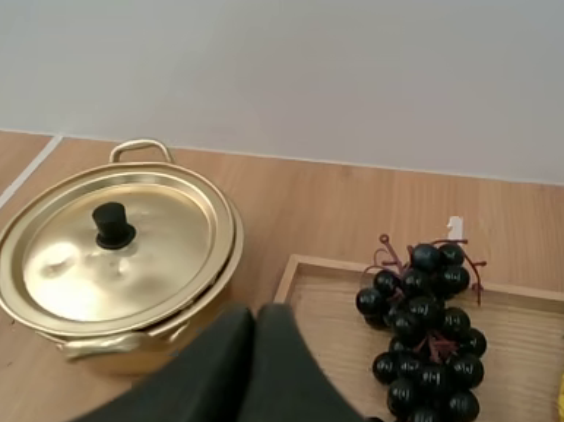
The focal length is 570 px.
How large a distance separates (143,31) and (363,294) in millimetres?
320

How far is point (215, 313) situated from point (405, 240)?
17.8cm

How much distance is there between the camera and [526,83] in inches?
17.98

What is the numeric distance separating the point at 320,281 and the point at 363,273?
3.6 centimetres

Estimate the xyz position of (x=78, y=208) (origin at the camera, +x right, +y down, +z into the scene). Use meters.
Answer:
(-0.157, -0.003, 0.451)

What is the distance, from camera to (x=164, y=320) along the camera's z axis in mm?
374

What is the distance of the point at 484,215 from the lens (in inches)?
19.72

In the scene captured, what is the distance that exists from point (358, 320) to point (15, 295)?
0.781 ft

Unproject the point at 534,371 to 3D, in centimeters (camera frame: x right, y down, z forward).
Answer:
(17.1, 10.9, 37.9)

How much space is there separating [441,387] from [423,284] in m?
0.069

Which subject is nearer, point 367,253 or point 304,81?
point 367,253

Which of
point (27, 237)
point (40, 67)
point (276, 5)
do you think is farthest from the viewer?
point (40, 67)

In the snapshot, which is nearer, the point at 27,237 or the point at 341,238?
the point at 27,237

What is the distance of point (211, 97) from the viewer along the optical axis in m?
0.561

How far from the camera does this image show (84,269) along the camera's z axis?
0.402 metres

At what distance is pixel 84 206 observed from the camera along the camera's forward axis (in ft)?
1.481

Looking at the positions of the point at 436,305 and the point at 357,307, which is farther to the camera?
the point at 357,307

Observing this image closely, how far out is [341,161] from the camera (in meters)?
0.573

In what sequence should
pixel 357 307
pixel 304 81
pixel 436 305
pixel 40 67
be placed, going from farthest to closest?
pixel 40 67 > pixel 304 81 > pixel 357 307 > pixel 436 305

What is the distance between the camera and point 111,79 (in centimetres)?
58.2

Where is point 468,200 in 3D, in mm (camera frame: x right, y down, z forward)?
(173, -10, 515)

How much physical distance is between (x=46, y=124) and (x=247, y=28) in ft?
0.968

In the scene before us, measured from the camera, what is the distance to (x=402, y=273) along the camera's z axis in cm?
39.8
